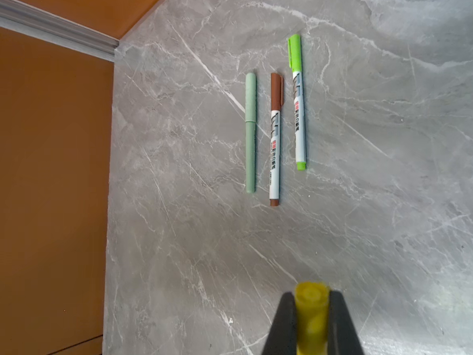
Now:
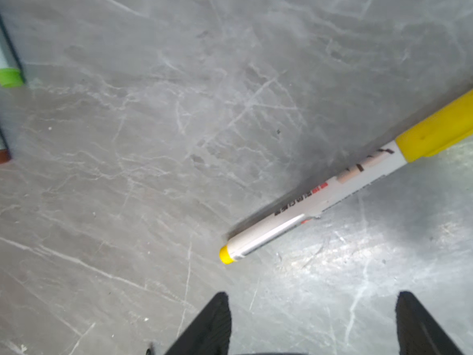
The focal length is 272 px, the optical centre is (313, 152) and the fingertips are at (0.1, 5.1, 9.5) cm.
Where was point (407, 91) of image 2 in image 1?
out of view
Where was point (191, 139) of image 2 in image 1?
[398, 231]
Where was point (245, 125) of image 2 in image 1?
[439, 235]
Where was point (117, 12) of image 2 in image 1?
[374, 151]
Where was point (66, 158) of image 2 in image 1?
[312, 215]
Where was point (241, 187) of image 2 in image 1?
[425, 272]
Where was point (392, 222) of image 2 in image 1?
out of view
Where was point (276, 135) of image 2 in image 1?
[460, 248]
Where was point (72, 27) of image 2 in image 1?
[344, 151]
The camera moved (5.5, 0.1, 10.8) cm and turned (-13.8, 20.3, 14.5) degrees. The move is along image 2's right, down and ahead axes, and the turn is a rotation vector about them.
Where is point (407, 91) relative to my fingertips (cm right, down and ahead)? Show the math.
In image 1: out of view, so can't triangulate
Depth by eye: about 10.9 cm
Right of the camera = (x - centre x) * depth / focal length = (407 - 313) * 10.9 / 272 = 3.8 cm
Down from the camera = (y - centre y) * depth / focal length = (91 - 152) * 10.9 / 272 = -2.4 cm
From the fingertips = (right, down, depth) - fingertips = (3.8, -2.4, 10.9) - (0.1, 5.1, 9.5) = (3.7, -7.5, 1.4) cm
If I closed now, would that point be between the fingertips? no
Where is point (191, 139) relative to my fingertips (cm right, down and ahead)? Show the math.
In image 1: (398, 231)
Lens distortion: small
With the camera's turn undone = (398, 231) rotated by (13.8, -20.3, -14.5) degrees = (306, 151)
Disparity in x = 306 - 191 = 115 px
Pixels from centre = 306 - 313 = -7 px
Depth = (focal length * move right - pixels from centre * move ahead) / disparity = (272 * 5.5 - (-7) * 10.8) / 115 = (1496 - (-75.6)) / 115 = 1571.6 / 115 = 13.7 cm
Right of the camera = (x - centre x) * depth / focal length = (191 - 313) * 13.7 / 272 = -6.1 cm
Down from the camera = (y - centre y) * depth / focal length = (139 - 152) * 13.7 / 272 = -0.7 cm
From the fingertips = (right, down, depth) - fingertips = (-6.1, -0.7, 13.7) - (0.1, 5.1, 9.5) = (-6.2, -5.8, 4.2) cm
If I closed now, would that point be between the fingertips? no
